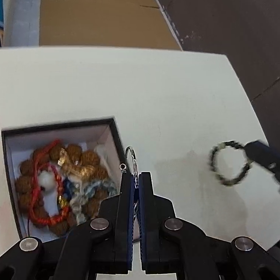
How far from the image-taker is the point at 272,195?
0.33 meters

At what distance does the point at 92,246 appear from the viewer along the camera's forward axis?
0.07 metres

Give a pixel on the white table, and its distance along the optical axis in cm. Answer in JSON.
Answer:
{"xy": [170, 92], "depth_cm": 33.3}

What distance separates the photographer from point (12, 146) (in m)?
0.19

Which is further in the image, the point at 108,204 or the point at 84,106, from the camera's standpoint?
the point at 84,106

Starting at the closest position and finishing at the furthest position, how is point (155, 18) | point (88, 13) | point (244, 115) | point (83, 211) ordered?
point (83, 211)
point (244, 115)
point (88, 13)
point (155, 18)

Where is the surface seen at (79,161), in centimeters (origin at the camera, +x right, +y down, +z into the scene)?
(-5.9, 2.2, 21.9)

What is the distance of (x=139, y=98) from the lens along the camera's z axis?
308 millimetres

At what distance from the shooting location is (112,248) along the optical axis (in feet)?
0.25

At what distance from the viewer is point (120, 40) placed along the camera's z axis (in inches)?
38.02

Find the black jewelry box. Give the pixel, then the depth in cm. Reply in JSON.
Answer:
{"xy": [59, 126], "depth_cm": 19.3}

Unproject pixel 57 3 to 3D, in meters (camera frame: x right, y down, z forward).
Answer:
(-0.408, -0.664, 0.915)

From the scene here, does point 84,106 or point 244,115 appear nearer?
point 84,106

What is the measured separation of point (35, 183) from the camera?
0.635ft

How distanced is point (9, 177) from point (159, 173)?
0.565ft

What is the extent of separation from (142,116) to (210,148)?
112 mm

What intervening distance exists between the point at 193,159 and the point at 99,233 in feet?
0.80

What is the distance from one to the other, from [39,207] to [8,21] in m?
0.66

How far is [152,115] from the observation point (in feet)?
1.00

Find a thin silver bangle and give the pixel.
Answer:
(131, 159)
